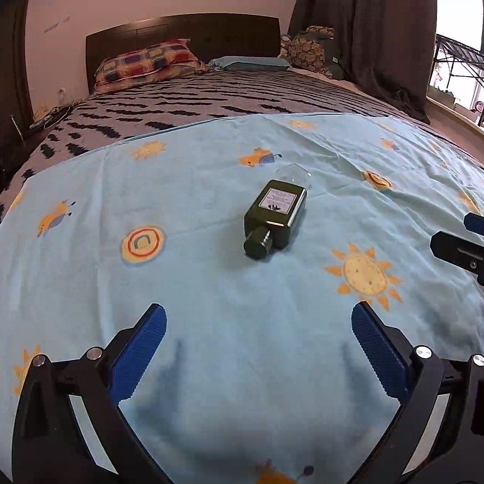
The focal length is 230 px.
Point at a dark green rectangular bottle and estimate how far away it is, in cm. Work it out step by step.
Position in the image: (271, 219)
Edges: (249, 208), (292, 229)
Size in pixels = √((292 − 249)² + (229 − 208)²) = 48 px
Actual size ≈ 3.9 cm
Distance = focal length × actual size ÷ size in pixels = 230 × 3.9 ÷ 48 = 18.7 cm
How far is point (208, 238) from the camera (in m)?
0.189
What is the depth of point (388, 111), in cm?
70.5
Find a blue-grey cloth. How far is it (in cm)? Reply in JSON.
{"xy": [259, 386], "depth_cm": 11.3}
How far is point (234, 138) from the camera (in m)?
0.335
